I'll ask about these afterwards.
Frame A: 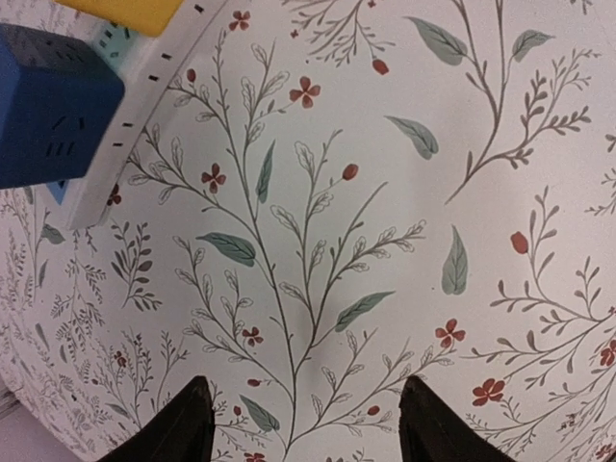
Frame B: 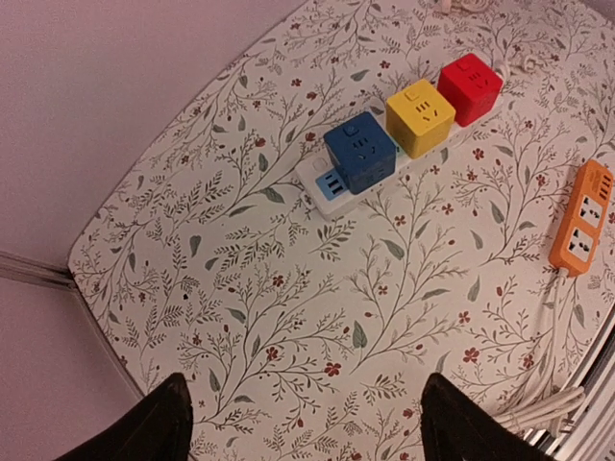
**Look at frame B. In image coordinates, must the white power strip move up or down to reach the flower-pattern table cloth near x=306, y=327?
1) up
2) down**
2

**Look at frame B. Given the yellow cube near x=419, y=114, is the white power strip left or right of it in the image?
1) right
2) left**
2

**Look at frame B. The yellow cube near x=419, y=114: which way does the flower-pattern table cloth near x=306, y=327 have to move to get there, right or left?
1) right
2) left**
1

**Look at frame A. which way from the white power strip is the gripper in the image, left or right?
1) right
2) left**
1

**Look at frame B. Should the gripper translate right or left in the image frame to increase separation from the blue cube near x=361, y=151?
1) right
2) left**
2

